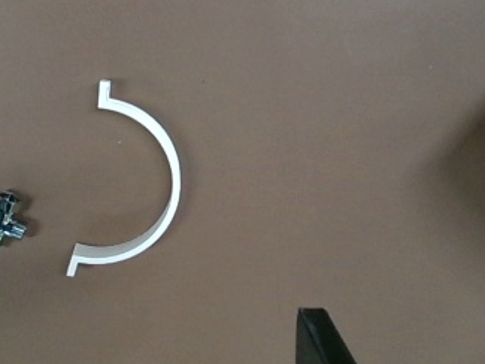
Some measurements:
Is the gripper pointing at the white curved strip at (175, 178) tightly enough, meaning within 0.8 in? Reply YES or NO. NO
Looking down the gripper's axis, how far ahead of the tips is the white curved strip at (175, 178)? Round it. 16 in
